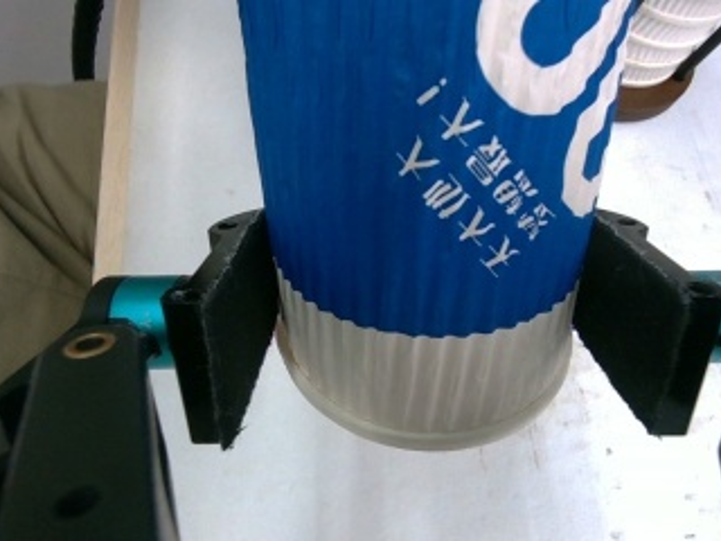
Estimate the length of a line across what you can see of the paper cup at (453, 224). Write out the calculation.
Physical size: about 5.8 cm
Edge pixels: (269, 224), (589, 224)
Size in the image = 589 - 269 = 320 px
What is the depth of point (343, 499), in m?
0.190
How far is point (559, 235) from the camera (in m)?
0.083
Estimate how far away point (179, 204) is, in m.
0.220
